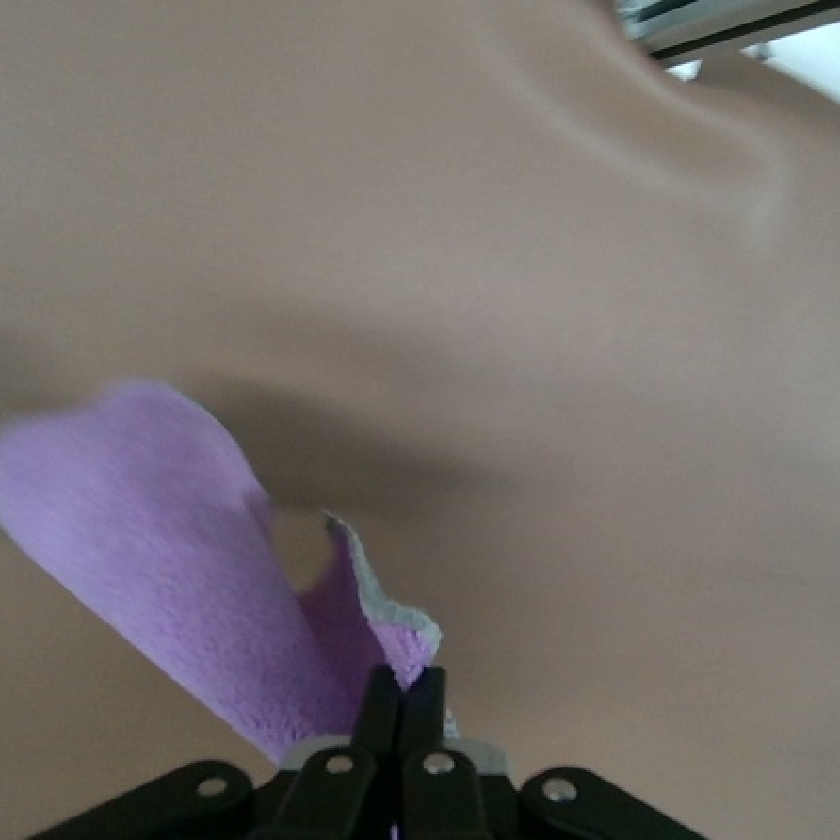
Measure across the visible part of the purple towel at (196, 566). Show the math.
Physical size ≈ 5.2 cm
Endpoints: (132, 643), (262, 489)
Size in the image = √((262 - 132)² + (643 - 489)²) = 202 px
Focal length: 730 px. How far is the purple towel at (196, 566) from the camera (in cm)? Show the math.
Distance from the camera = focal length · physical size / size in the image = 730 · 5.2 / 202 = 18.8 cm
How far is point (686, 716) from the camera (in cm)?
72.8
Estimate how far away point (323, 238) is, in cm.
46.8
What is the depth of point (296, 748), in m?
0.12
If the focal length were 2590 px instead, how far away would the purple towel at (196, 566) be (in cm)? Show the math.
Distance from the camera = focal length · physical size / size in the image = 2590 · 5.2 / 202 = 66.7 cm
